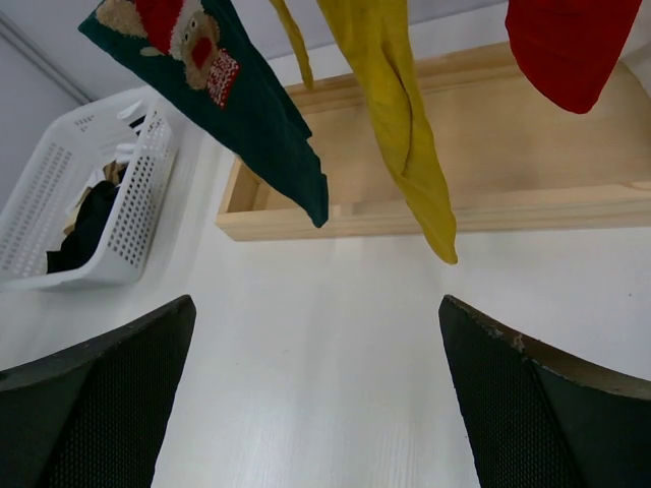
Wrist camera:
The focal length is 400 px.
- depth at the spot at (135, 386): 4.1 inches
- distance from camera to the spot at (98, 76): 35.3 inches
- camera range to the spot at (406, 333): 16.2 inches
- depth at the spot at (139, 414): 4.1 inches
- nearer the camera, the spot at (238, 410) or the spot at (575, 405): the spot at (575, 405)
